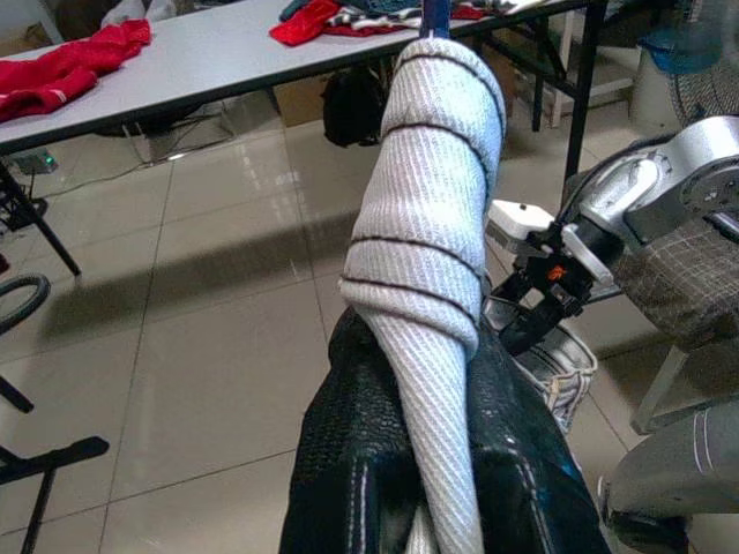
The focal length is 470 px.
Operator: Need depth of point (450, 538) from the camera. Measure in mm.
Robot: Somewhere near 55 millimeters.
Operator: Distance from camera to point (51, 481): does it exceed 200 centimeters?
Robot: no
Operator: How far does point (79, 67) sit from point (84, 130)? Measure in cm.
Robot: Close to 21.0 centimeters.
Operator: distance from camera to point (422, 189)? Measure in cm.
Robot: 6.6 centimeters.
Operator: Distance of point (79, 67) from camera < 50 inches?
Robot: yes
